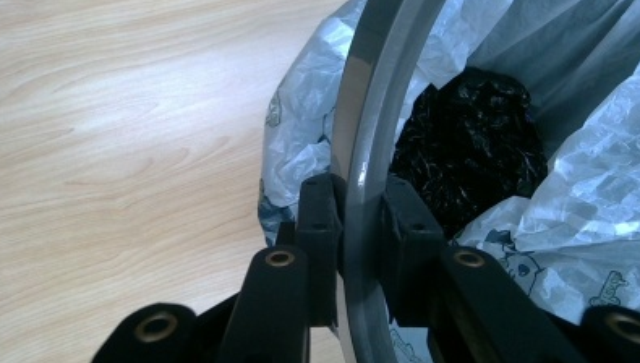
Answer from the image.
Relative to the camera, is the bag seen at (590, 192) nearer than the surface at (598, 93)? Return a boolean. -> true
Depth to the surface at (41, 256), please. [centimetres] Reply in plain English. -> In this image, the depth of the surface at (41, 256) is roughly 39.3 centimetres.
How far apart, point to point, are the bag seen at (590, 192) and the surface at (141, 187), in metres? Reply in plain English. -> Going straight from the bag seen at (590, 192) to the surface at (141, 187) covers 0.418 metres.
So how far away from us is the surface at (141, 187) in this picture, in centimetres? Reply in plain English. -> The surface at (141, 187) has a depth from the camera of 40.9 centimetres.
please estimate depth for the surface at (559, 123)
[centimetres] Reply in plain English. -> The surface at (559, 123) appears at a camera distance of 26.7 centimetres.
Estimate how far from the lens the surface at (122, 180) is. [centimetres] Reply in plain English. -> The distance from the camera to the surface at (122, 180) is 40.7 centimetres.
